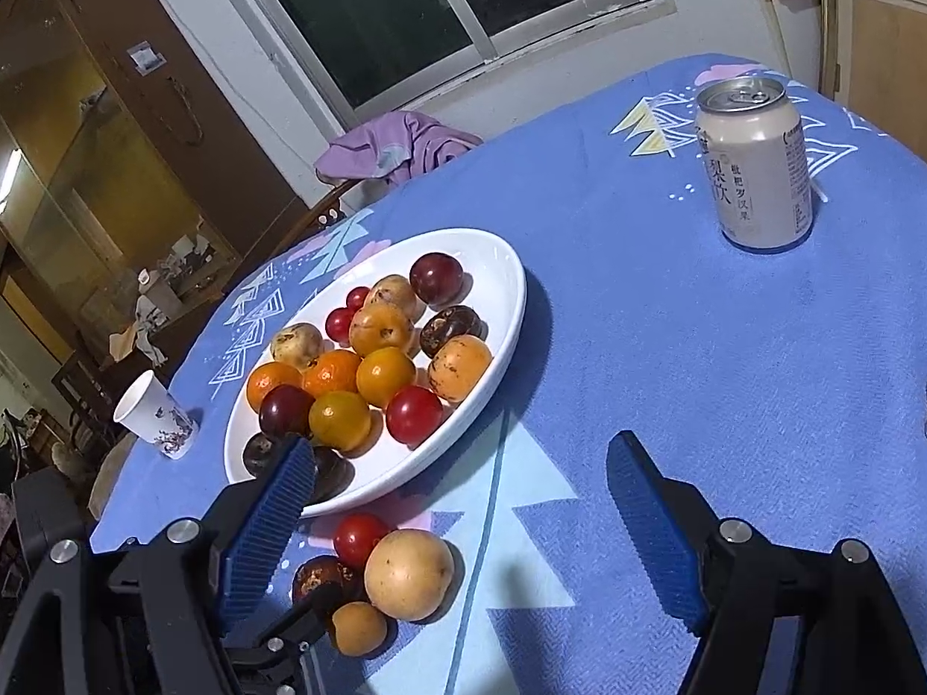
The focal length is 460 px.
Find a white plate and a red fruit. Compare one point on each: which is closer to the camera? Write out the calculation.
White plate: pixel (490, 262), depth ≈ 32.1 cm
Red fruit: pixel (415, 409), depth ≈ 23.9 cm
Comparison: 23.9 < 32.1
Answer: red fruit
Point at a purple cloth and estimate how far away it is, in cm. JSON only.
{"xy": [394, 147], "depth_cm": 109.3}
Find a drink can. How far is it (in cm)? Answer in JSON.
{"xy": [751, 130], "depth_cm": 18.5}
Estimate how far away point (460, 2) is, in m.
1.153
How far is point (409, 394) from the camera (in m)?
0.243
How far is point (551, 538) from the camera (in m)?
0.181
